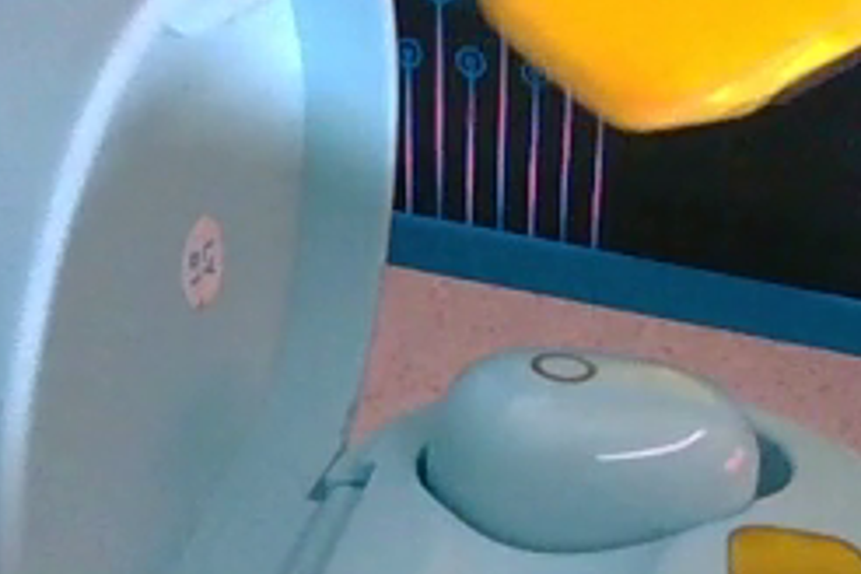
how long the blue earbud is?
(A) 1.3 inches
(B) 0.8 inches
B
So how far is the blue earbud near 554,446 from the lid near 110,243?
1.2 inches
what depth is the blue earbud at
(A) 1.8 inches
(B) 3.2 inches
B
